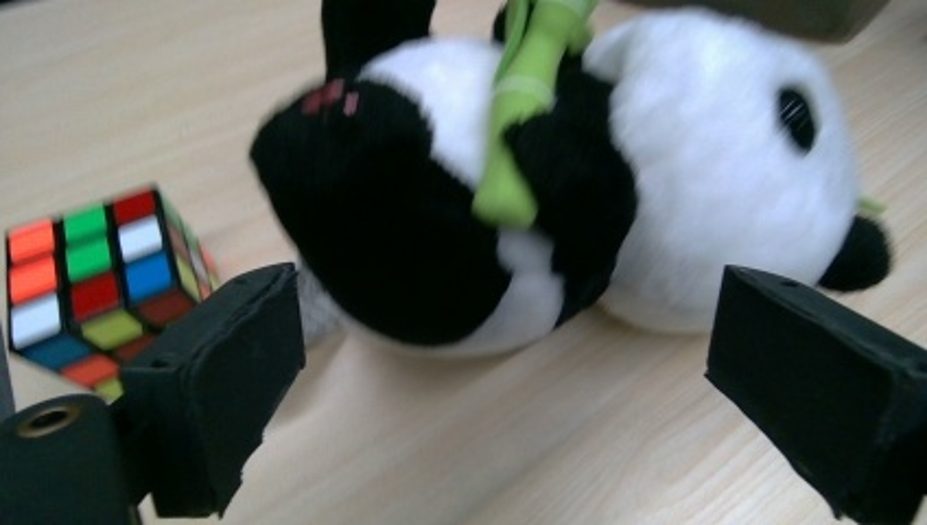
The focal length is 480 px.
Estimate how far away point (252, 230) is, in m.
0.255
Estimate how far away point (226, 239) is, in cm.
25.2
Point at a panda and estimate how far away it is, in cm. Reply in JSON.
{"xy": [442, 283], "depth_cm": 14.3}
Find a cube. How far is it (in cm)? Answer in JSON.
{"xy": [110, 267], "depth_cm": 17.6}
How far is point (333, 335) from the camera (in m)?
0.223
